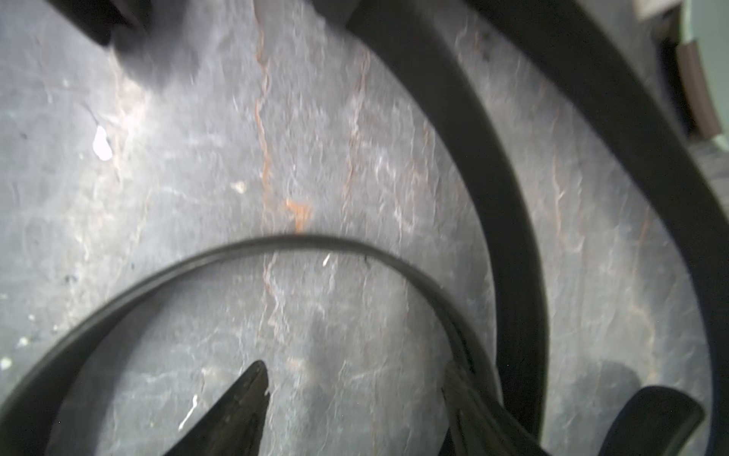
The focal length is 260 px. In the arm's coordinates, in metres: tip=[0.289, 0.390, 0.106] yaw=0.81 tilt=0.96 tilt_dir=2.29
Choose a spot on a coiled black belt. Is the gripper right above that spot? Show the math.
Coiled black belt: at (494, 409)
Going straight down, the gripper lands at: (351, 372)
Error right in the picture ≈ 0.034 m
Error up in the picture ≈ -0.008 m
Picture right, in the arm's axes = (cos(yaw), sin(yaw)) = (cos(0.81), sin(0.81)) = (0.689, 0.724)
Picture up, in the arm's axes = (-sin(yaw), cos(yaw)) = (-0.724, 0.689)
Move = error right × picture right + error up × picture up = 0.034 × (0.689, 0.724) + (-0.008) × (-0.724, 0.689) = (0.029, 0.019) m
Goal = tip + move = (0.289, 0.390) + (0.029, 0.019) = (0.318, 0.409) m
Length of the move = √(0.029² + 0.019²) = 0.035 m
Lined up (within 0.02 m)? 0.035 ≥ 0.02, so no
